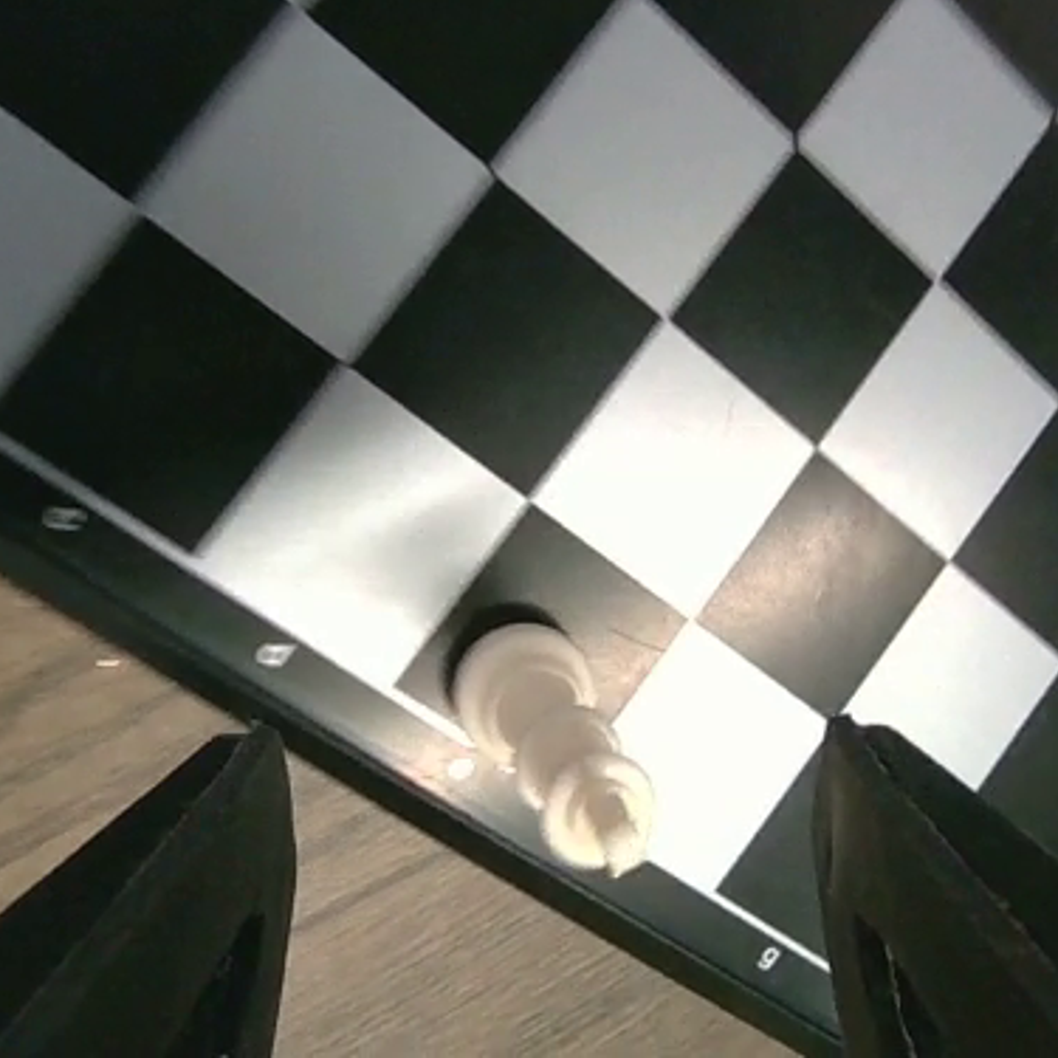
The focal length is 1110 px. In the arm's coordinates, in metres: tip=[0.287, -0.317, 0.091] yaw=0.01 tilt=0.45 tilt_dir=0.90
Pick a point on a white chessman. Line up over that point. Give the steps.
White chessman: at (523, 689)
Where the gripper would land: (432, 609)
Offset right in the image ≈ 0.009 m
Offset up in the image ≈ -0.008 m
Image right, in the arm's axes = (cos(yaw), sin(yaw)) = (cos(0.01), sin(0.01)) = (1.000, 0.010)
Image up, in the arm's axes = (-sin(yaw), cos(yaw)) = (-0.010, 1.000)
Move = offset right * image right + offset up * image up = 0.009 * (1.000, 0.010) + (-0.008) * (-0.010, 1.000) = (0.009, -0.008) m
Target = tip + move = (0.287, -0.317) + (0.009, -0.008) = (0.296, -0.325) m
Distance to move = sqrt(0.009^2 + (-0.008)^2) = 0.012 m
Already lined up (within 0.02 m)? 0.012 < 0.02, so yes
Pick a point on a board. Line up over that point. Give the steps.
Board: at (774, 198)
Where the gripper would land: (432, 609)
Offset right in the image ≈ 0.050 m
Offset up in the image ≈ 0.056 m
Image right, in the arm's axes = (cos(yaw), sin(yaw)) = (cos(0.01), sin(0.01)) = (1.000, 0.010)
Image up, in the arm's axes = (-sin(yaw), cos(yaw)) = (-0.010, 1.000)
Move = offset right * image right + offset up * image up = 0.050 * (1.000, 0.010) + 0.056 * (-0.010, 1.000) = (0.049, 0.057) m
Target = tip + move = (0.287, -0.317) + (0.049, 0.057) = (0.336, -0.260) m
Distance to move = sqrt(0.049^2 + 0.057^2) = 0.075 m
Already lined up (within 0.02 m)? 0.075 >= 0.02, so no
